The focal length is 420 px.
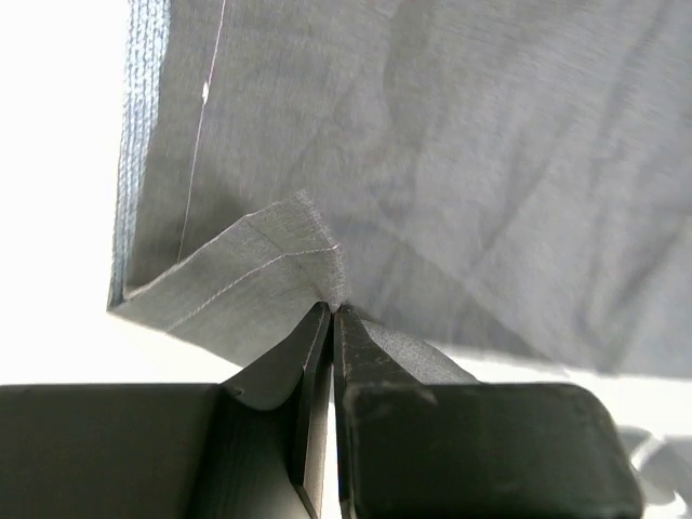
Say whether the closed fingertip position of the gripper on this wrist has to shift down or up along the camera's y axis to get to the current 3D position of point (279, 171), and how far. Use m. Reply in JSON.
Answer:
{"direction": "up", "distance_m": 0.057}

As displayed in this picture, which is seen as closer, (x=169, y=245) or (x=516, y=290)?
(x=169, y=245)

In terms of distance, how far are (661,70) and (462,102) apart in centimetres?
10.3

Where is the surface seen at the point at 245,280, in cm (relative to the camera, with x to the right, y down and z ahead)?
(-4.5, 0.7, 18.7)

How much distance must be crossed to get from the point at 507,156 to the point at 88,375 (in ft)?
0.724

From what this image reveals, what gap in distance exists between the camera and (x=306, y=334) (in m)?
0.110

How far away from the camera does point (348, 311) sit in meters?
0.134

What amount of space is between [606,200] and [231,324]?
196mm

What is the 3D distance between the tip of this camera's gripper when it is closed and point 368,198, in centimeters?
6.6

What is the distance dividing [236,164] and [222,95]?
28 mm

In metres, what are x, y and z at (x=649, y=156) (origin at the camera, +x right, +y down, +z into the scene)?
(0.152, -0.056, 0.212)

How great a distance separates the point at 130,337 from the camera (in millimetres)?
191

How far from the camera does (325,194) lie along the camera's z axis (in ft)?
0.624

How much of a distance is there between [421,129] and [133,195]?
128mm

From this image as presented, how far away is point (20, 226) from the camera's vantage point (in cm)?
17.2

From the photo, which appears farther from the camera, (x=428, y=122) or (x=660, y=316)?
(x=660, y=316)

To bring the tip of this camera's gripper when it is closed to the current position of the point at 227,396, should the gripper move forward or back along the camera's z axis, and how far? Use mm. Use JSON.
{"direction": "back", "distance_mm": 109}

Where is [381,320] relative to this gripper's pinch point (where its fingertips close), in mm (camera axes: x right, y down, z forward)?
(22, 11, 61)

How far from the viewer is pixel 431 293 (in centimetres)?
21.1

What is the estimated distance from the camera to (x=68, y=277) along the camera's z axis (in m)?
0.180

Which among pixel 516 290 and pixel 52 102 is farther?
pixel 516 290

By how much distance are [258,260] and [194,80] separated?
0.255 ft

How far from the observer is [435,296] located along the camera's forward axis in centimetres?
21.2

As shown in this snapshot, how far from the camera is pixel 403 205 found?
0.197 meters

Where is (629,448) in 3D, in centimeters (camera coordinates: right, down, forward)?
(17.4, 11.3, 25.9)
